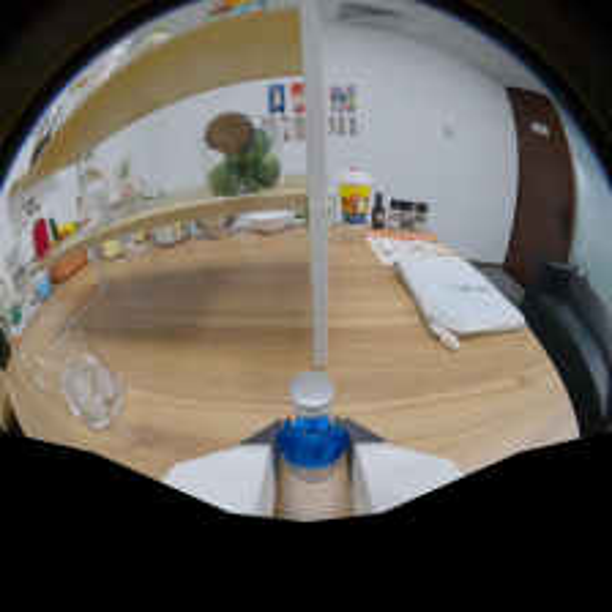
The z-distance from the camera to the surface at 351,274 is 38.6 cm.
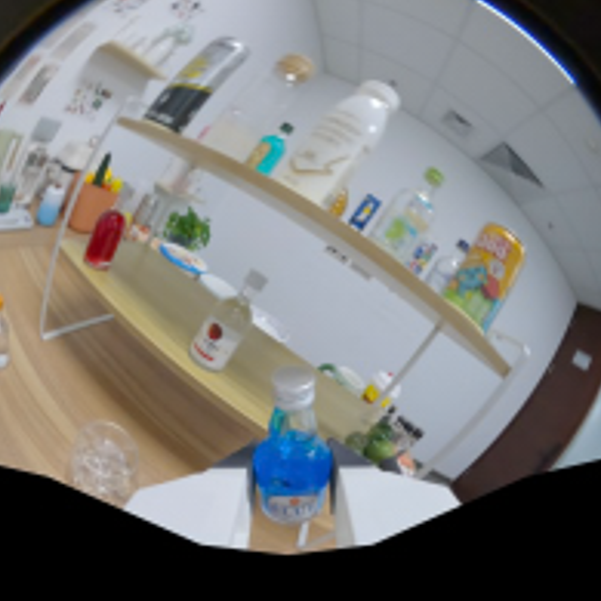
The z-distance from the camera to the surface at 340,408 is 32.9 cm.
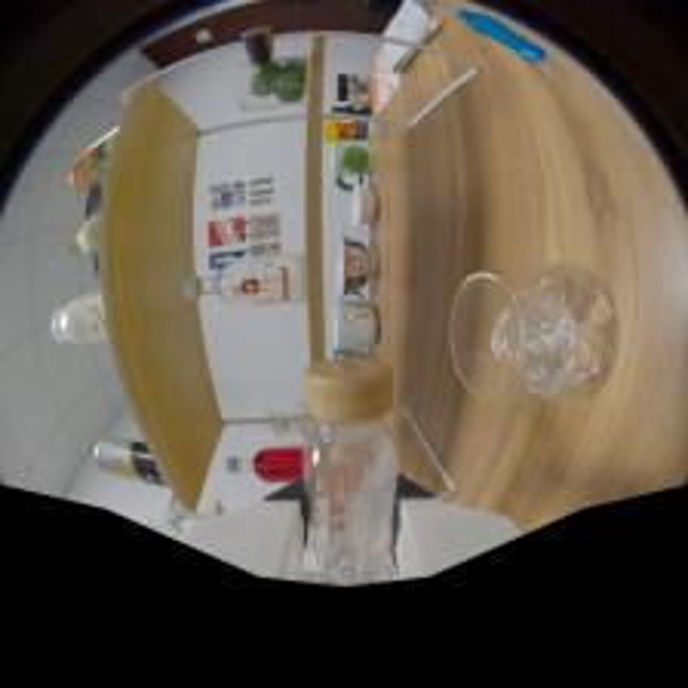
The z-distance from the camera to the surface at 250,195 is 167.9 cm.
